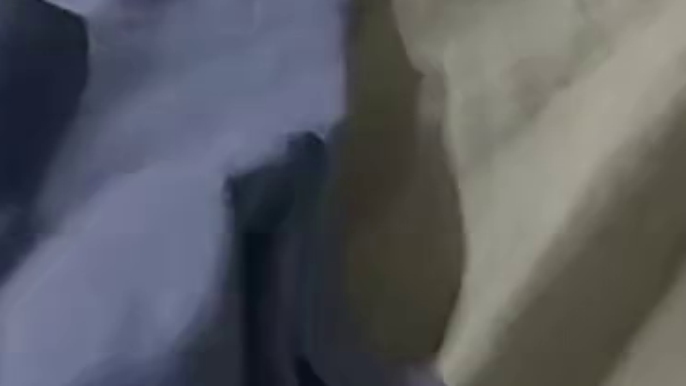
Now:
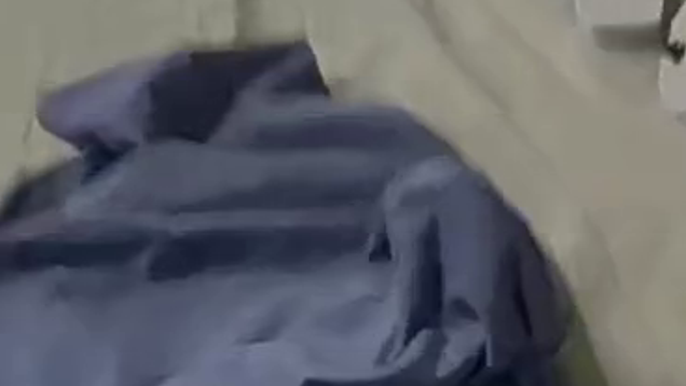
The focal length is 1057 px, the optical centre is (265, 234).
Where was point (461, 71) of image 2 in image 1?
out of view
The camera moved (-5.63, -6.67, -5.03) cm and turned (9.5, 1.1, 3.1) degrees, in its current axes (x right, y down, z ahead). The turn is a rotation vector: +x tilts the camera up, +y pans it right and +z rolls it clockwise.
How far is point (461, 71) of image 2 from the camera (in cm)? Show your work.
Match in image 1: out of view, so can't triangulate
Estimated depth ≈ 53.5 cm
